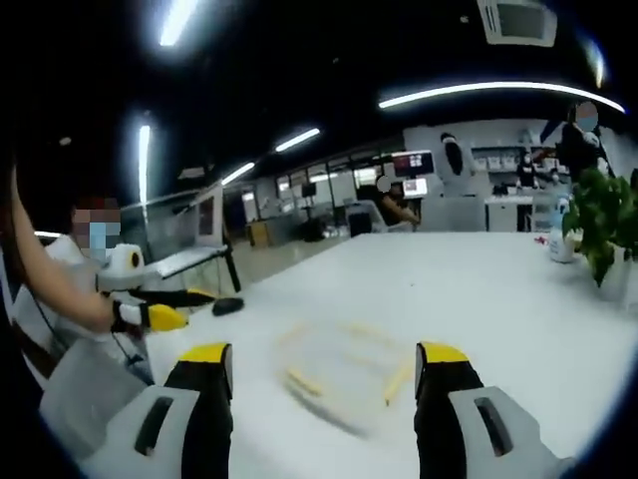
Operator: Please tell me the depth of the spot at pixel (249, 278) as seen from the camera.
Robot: about 309.8 cm
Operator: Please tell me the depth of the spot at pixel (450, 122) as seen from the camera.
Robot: about 413.6 cm
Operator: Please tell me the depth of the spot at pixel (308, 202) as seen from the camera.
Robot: about 536.3 cm
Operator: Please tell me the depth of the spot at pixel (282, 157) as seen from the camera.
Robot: about 562.2 cm
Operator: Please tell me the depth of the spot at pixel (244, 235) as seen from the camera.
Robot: about 551.3 cm
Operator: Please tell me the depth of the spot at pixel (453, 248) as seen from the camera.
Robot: about 70.1 cm
